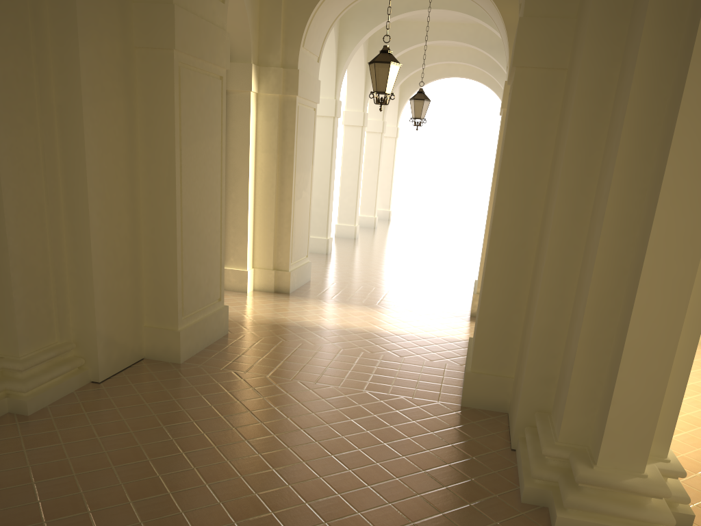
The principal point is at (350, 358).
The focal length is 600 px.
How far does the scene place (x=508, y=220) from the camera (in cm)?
626

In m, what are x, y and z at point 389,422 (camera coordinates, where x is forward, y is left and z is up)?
(6.33, -0.42, -0.68)

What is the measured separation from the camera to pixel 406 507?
4.81m

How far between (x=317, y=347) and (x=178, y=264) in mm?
2330

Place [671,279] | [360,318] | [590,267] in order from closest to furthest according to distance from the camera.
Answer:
[671,279] → [590,267] → [360,318]

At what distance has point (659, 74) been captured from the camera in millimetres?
4102

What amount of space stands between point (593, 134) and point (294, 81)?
703 cm

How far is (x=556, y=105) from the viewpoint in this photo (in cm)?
585

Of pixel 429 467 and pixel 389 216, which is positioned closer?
pixel 429 467

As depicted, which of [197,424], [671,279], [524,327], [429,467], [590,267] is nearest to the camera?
[671,279]

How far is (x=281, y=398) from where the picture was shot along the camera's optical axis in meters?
6.72

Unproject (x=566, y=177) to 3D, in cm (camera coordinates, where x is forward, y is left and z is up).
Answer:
(511, -184, 154)

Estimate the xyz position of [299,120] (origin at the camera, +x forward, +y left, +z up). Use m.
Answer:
(10.99, 0.94, 4.37)

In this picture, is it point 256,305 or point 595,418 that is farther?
point 256,305

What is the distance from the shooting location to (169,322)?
24.5ft

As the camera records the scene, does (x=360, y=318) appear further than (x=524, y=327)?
Yes

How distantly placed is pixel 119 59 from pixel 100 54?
336mm

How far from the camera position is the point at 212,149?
7700mm

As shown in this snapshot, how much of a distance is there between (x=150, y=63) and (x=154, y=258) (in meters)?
2.14

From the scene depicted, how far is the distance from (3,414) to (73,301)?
139 centimetres

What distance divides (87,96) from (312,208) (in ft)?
35.3

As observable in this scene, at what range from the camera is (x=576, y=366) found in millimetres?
4810

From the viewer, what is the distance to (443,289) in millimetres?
13285
